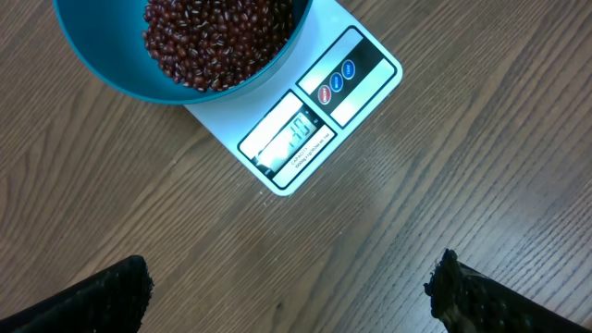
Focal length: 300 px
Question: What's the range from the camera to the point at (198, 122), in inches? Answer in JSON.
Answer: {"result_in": 11}

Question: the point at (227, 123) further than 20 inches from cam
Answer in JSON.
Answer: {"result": false}

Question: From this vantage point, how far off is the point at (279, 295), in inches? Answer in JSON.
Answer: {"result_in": 11}

